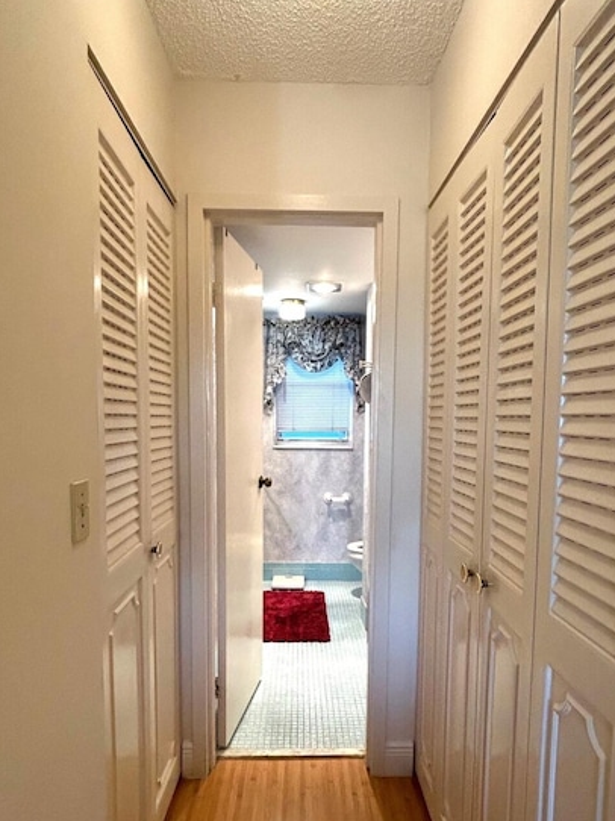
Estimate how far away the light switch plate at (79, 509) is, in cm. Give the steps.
Opposite edges: (79, 481), (80, 544)
True size: about 12.1 cm
Apparent size = sqrt((80 - 79)^2 + (544 - 481)^2) = 63 px
Focal length: about 530 px
Distance from the camera = focal length * true size / apparent size = 530 * 12.1 / 63 = 101.8 cm
